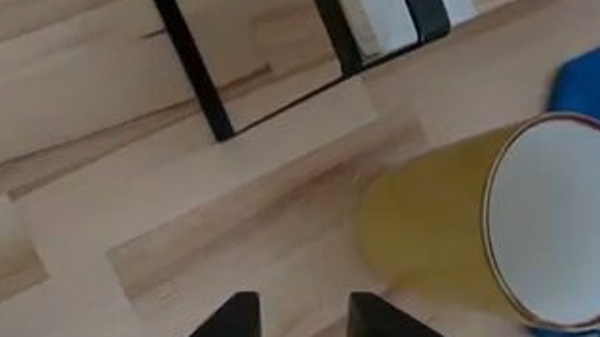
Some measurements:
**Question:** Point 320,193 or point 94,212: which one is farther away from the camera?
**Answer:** point 320,193

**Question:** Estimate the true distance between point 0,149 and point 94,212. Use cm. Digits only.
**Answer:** 5.3

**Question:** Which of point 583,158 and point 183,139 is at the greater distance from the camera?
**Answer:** point 183,139

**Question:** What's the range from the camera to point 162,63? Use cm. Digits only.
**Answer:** 32.5

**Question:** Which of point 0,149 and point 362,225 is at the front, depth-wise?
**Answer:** point 0,149

